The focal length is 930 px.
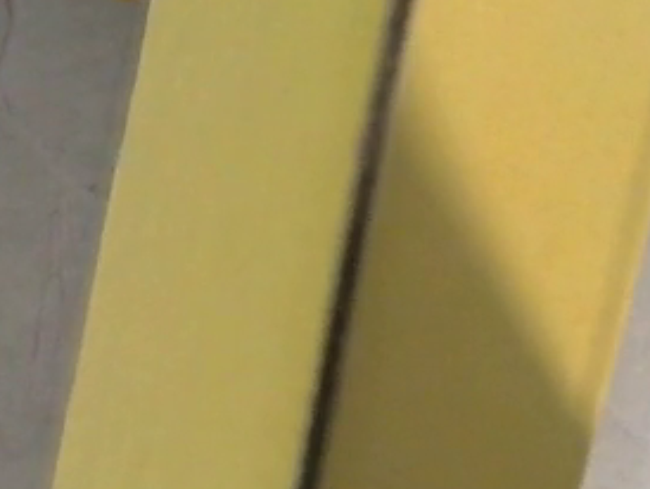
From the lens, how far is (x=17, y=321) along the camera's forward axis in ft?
0.602

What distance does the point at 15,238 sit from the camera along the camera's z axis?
184 mm

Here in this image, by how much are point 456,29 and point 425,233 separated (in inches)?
0.47

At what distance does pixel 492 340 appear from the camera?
0.059 metres

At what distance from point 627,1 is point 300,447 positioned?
34mm

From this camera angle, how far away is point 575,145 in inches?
2.43

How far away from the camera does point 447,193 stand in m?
0.058

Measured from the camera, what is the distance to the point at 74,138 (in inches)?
7.32

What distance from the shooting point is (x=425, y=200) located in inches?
2.25

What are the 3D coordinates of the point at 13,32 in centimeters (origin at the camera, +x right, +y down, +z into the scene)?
(-6.3, -4.3, 18.7)

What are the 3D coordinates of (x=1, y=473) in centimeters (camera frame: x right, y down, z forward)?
(-6.6, 4.7, 18.2)

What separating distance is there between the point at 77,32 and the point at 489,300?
0.488 ft

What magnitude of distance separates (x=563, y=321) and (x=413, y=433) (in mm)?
12

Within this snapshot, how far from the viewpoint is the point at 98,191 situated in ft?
0.610

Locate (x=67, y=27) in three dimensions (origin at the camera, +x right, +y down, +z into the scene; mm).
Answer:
(-52, -44, 187)

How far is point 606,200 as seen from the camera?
63 millimetres

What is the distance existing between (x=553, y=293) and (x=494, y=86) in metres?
0.013
